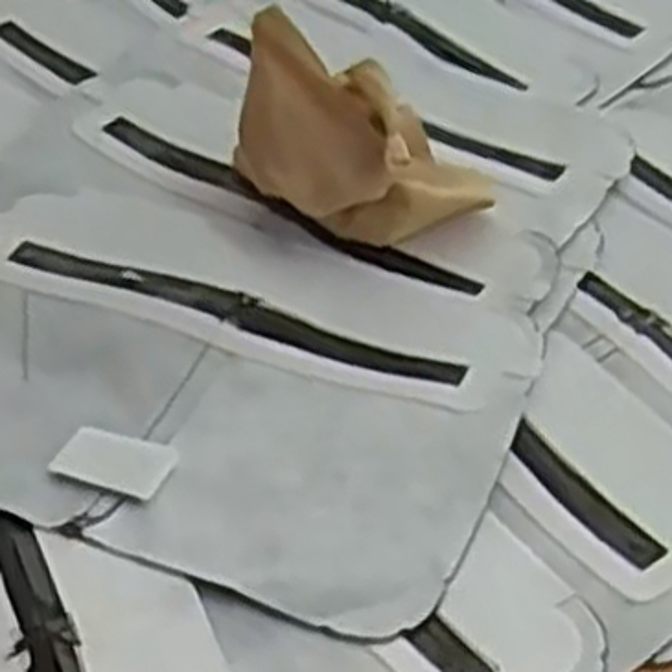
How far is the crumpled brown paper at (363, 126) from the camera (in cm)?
42.8
